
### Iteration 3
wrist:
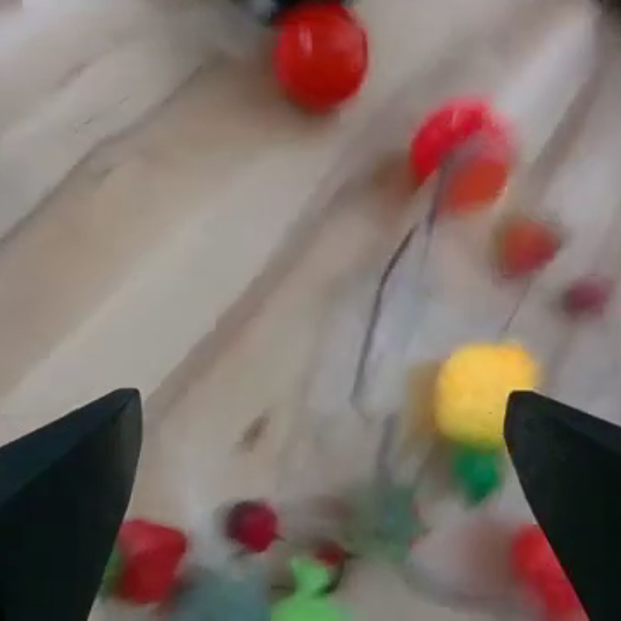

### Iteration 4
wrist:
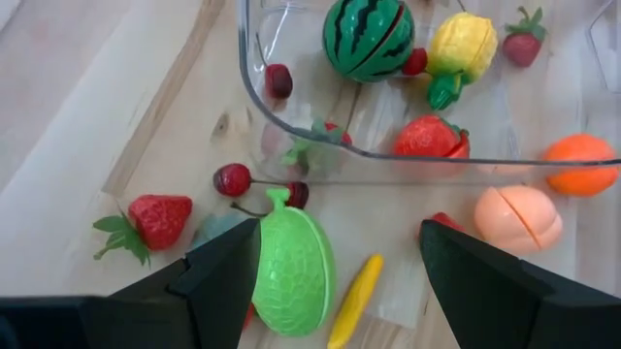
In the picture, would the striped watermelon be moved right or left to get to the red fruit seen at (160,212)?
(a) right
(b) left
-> b
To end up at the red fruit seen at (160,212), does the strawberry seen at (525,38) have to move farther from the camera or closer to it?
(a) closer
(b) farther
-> a
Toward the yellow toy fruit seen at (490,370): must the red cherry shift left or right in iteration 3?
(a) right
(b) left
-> a
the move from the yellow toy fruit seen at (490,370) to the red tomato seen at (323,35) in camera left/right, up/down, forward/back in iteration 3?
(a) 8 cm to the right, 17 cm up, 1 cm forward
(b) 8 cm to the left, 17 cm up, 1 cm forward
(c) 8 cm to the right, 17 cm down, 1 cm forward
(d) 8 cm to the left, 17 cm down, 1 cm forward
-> b
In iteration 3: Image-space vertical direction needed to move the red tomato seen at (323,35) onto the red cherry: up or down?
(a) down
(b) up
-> a
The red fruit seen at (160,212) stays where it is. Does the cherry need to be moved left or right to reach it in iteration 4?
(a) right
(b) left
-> b
